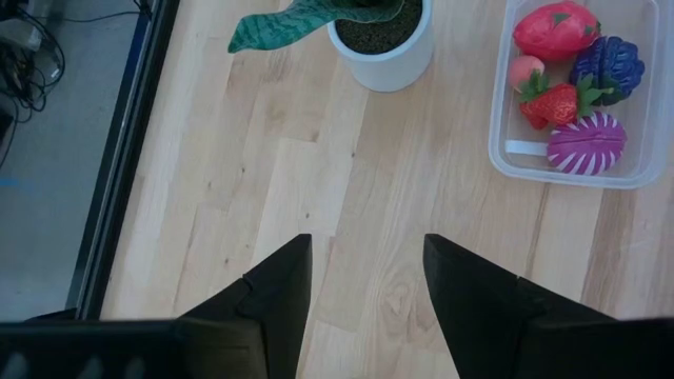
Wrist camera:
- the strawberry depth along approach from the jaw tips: 19.0 cm
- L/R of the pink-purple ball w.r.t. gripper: right
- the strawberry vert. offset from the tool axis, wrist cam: up by 2.9 cm
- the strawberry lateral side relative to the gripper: right
